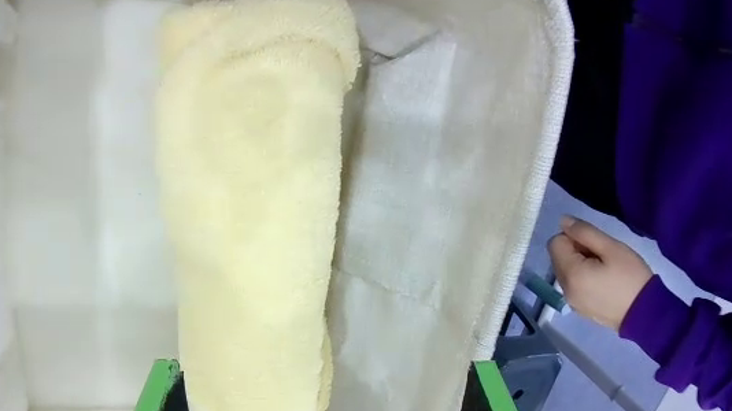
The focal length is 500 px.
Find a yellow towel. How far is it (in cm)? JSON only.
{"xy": [258, 65], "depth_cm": 16.4}
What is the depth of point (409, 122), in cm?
23.1
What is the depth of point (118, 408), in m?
0.284
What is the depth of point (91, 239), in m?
0.237
